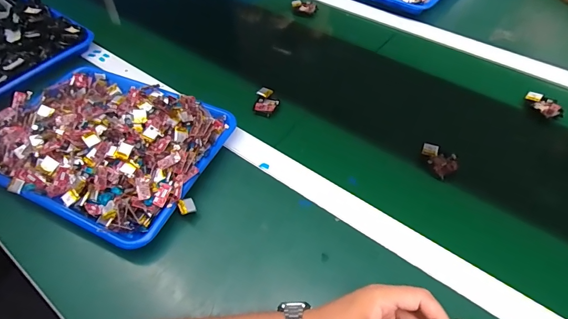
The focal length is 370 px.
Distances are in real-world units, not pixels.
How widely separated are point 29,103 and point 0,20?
27.2 centimetres

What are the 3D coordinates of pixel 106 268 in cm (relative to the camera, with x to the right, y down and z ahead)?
(-22.2, 13.6, 44.6)

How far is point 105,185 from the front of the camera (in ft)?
1.53

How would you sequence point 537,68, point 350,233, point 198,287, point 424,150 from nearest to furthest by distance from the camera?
point 198,287 < point 350,233 < point 424,150 < point 537,68

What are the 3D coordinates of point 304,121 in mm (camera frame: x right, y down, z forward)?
(30, -57, 568)

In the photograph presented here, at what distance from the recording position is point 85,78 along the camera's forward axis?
0.61 m

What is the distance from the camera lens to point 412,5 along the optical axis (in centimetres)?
74.9

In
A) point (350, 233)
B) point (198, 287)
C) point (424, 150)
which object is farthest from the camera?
point (424, 150)

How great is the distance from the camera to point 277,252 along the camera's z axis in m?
0.44

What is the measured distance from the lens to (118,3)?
1.41 meters

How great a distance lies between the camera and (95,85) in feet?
1.97

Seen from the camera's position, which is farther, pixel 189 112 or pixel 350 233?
pixel 189 112

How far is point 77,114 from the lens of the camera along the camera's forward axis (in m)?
0.51

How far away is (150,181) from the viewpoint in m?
0.47

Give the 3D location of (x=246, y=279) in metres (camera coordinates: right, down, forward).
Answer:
(-0.044, 0.139, 0.420)

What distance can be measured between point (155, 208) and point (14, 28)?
0.52 meters

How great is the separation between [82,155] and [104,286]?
0.17m

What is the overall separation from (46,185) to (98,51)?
338 millimetres

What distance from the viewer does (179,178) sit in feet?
1.53

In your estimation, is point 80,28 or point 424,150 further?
point 80,28

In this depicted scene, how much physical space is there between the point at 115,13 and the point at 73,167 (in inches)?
45.06

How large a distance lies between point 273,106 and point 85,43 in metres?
0.39

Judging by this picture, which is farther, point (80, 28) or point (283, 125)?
point (80, 28)
